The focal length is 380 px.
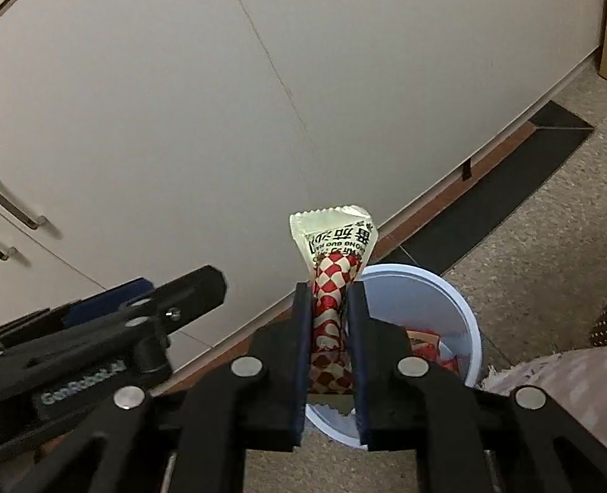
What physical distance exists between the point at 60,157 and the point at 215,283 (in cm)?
31.8

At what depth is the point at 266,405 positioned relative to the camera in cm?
7.4

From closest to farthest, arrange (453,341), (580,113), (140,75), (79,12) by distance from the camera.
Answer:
1. (79,12)
2. (140,75)
3. (453,341)
4. (580,113)

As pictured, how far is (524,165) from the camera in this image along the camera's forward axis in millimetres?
763

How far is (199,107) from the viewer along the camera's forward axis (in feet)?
1.321

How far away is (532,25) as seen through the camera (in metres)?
0.552

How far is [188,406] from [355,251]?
7.9 centimetres

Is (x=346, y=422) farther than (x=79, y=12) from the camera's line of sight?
Yes

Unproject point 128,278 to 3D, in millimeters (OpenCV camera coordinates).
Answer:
(-262, 54, 531)

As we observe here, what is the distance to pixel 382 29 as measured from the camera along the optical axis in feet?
1.429

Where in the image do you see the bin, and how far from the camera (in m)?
(450, 311), 0.486 m

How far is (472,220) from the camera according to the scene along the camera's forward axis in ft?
2.503

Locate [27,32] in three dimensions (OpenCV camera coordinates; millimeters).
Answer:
(-267, -188, 245)

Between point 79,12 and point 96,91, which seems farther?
point 96,91

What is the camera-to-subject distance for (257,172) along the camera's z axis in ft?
1.683

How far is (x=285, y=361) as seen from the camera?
8.6 cm

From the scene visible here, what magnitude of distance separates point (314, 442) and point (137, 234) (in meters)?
0.502

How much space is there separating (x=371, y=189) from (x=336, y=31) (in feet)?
1.003
